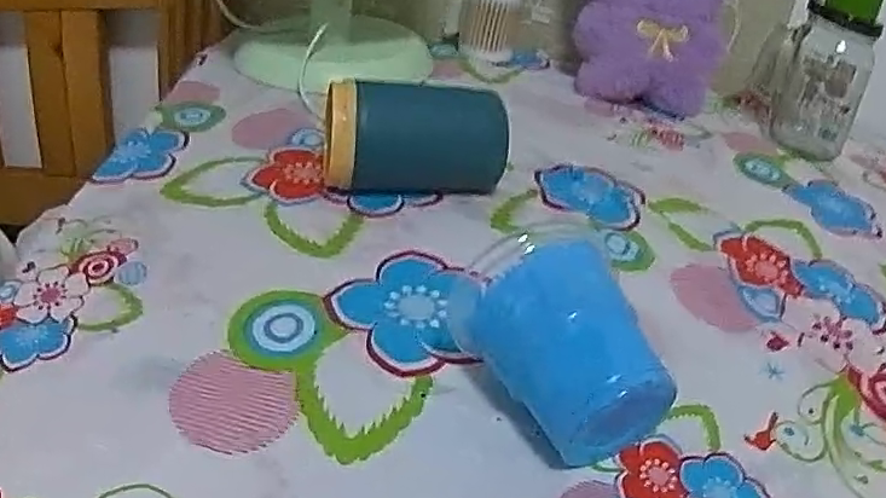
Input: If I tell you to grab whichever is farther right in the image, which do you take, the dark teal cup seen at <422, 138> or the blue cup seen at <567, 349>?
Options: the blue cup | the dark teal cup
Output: the blue cup
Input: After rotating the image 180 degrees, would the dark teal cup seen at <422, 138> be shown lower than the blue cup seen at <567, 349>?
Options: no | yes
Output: yes
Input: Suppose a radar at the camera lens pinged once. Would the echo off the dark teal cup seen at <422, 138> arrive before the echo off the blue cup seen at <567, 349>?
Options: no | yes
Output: no
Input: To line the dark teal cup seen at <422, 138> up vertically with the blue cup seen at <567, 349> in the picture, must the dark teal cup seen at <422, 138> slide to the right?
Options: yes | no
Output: yes
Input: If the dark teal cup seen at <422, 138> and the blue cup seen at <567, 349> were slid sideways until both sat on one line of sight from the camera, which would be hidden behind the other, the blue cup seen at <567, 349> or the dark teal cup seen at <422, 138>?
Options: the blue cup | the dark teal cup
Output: the dark teal cup
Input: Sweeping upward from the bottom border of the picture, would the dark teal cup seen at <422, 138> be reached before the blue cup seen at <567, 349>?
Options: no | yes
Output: no
